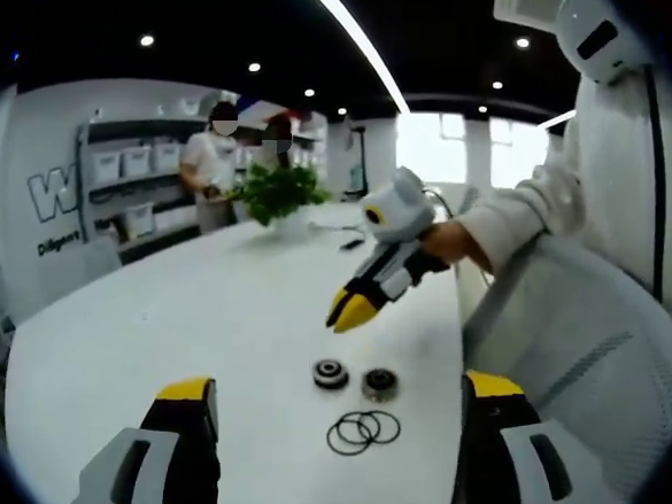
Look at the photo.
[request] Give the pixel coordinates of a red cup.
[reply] Not in the image
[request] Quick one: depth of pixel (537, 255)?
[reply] 24.8 centimeters
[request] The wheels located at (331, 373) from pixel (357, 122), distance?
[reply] 575.9 centimeters
